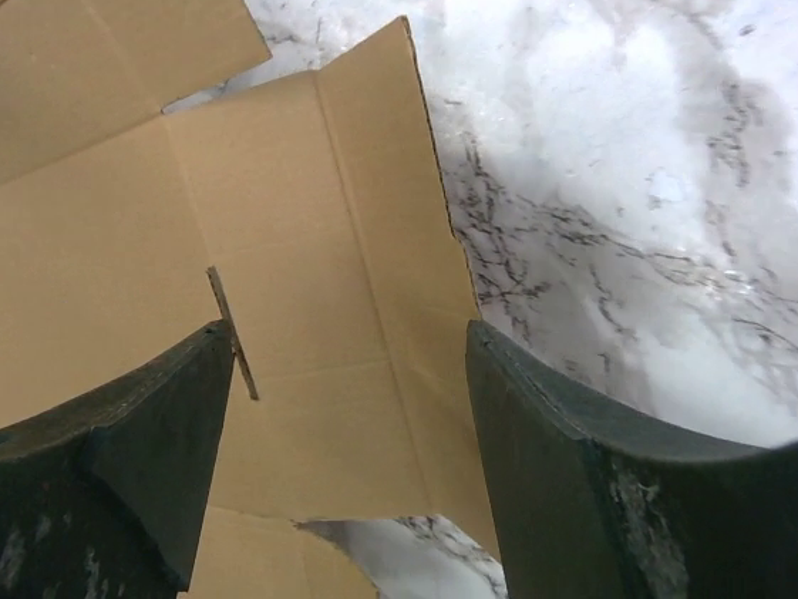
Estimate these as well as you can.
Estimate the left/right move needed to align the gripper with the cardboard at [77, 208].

13.4 cm to the left

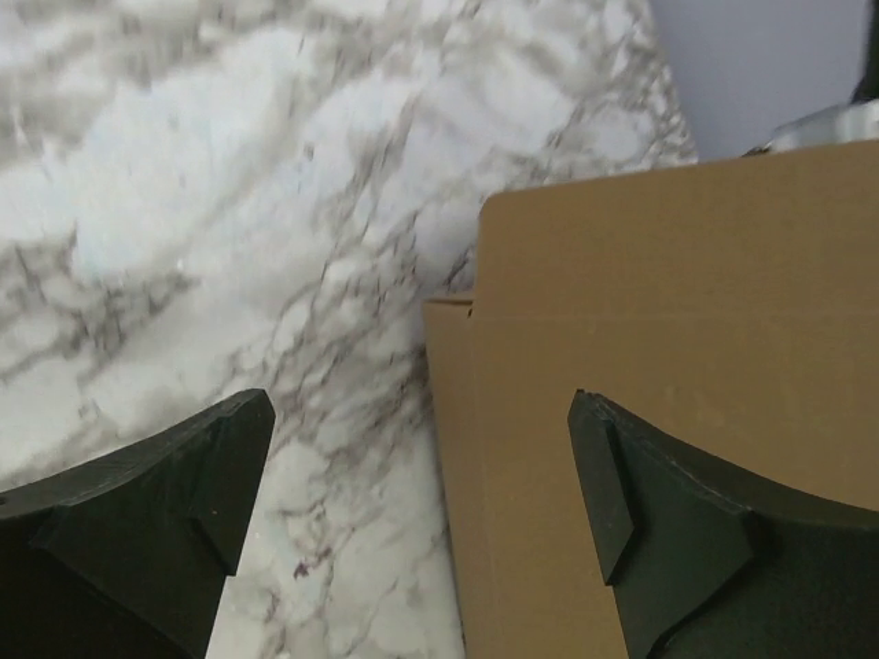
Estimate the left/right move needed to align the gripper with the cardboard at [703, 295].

10.9 cm to the right

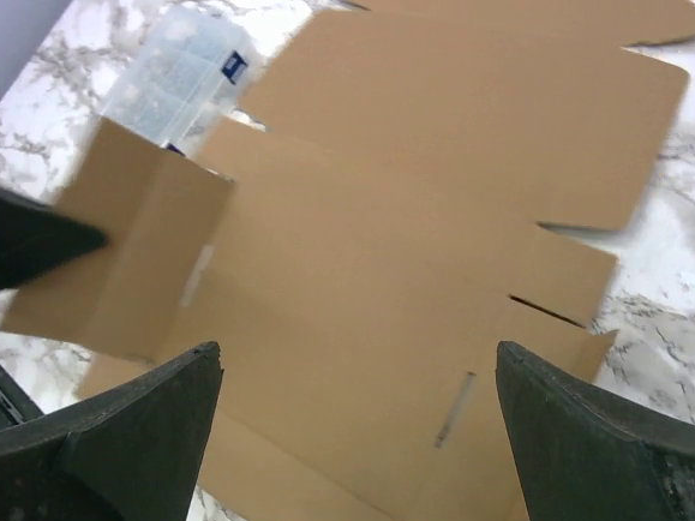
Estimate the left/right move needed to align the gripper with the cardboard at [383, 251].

1.4 cm to the right

